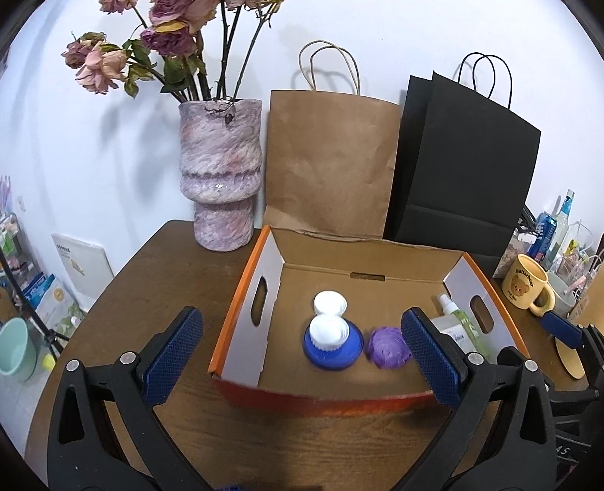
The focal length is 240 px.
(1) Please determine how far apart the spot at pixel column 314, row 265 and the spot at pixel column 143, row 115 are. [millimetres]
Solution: 453 millimeters.
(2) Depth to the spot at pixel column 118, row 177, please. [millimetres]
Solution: 419 millimeters.
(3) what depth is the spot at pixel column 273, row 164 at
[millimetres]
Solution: 353 millimeters.
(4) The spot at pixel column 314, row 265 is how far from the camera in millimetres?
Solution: 354 millimeters.
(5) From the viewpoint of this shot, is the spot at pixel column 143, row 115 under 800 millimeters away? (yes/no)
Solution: Yes.
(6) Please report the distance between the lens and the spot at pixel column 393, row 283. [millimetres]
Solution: 349 millimeters.
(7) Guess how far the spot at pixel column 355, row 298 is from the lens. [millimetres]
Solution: 316 millimeters.
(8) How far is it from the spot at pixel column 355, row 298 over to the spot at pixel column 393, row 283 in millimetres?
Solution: 78 millimeters.
